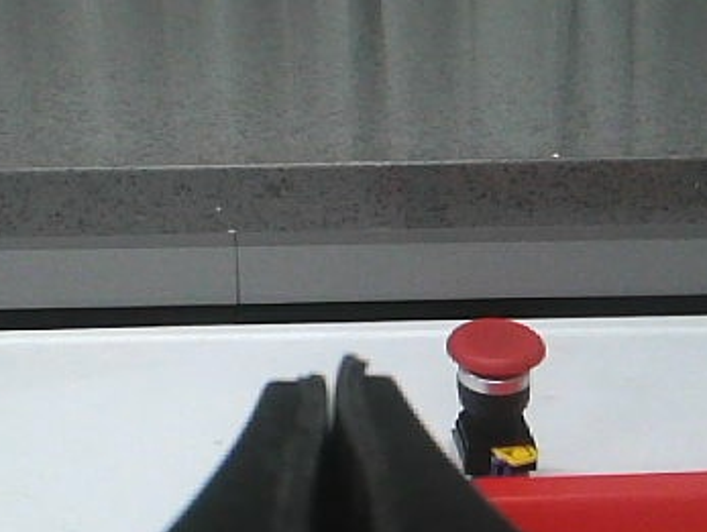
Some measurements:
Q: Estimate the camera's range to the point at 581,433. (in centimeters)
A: roughly 47.9 cm
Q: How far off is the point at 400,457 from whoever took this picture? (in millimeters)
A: roughly 97 mm
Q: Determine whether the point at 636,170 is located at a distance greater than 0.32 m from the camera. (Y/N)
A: Y
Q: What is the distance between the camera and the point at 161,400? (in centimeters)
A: roughly 50.5 cm
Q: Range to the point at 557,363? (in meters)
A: roughly 0.536 m
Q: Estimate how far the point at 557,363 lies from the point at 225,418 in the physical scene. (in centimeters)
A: roughly 17.8 cm
